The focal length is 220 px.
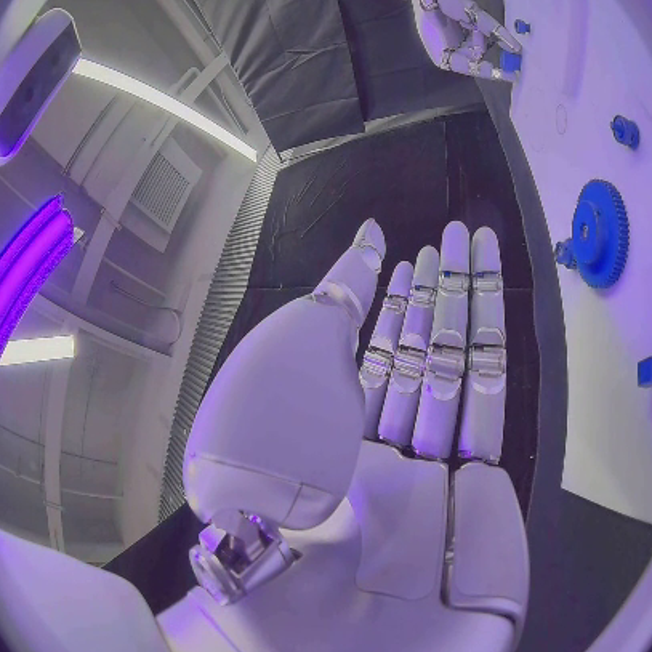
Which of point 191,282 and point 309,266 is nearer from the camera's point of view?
point 309,266

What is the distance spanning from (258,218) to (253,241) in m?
0.156

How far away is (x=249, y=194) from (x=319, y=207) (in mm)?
915

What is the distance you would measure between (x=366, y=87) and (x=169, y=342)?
2.012 m

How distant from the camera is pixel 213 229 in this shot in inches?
70.17

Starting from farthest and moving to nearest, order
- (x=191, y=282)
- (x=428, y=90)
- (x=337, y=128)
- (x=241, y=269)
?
(x=191, y=282) → (x=241, y=269) → (x=337, y=128) → (x=428, y=90)

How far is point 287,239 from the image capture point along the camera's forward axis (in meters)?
1.135

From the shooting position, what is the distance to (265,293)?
111.8cm

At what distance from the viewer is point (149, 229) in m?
1.471

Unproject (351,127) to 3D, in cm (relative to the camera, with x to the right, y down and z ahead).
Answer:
(14.0, -90.2, 101.6)

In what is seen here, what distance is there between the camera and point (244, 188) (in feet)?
5.789

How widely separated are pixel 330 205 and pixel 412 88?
0.694 m

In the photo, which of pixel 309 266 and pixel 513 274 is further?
pixel 309 266

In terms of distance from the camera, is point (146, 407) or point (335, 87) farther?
point (146, 407)

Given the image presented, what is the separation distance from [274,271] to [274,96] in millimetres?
832

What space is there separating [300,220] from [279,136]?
54.0 centimetres

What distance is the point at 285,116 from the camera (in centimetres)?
103.9

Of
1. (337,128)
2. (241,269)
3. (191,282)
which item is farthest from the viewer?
(191,282)

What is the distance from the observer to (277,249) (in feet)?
3.795

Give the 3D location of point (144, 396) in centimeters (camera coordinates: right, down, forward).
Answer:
(-145.8, 46.8, 136.1)

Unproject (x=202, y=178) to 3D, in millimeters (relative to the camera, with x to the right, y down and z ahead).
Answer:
(-1262, -1180, 1785)

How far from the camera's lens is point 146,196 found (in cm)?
137.3

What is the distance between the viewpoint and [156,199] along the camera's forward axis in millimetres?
1456
